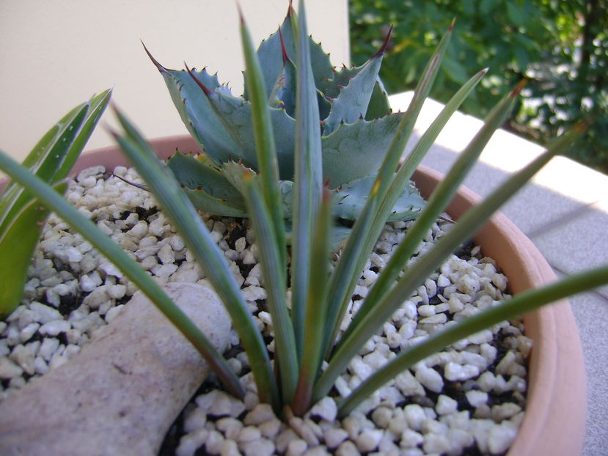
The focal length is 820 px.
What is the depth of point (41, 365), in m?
0.357
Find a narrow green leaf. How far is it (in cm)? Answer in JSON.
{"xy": [383, 182], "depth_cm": 33.7}
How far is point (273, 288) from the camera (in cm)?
29.7
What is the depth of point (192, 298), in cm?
36.7
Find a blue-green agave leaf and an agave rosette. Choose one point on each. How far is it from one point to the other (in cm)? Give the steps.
Blue-green agave leaf: at (199, 111), depth: about 41.8 cm
Agave rosette: at (338, 128), depth: about 37.7 cm
Offset in the image plane: about 7.0 cm
Depth offset = 41.8 - 37.7 = 4.1 cm
Distance = sqrt(offset in the image plane^2 + depth offset^2) = sqrt(7.0^2 + 4.1^2) = 8.1 cm
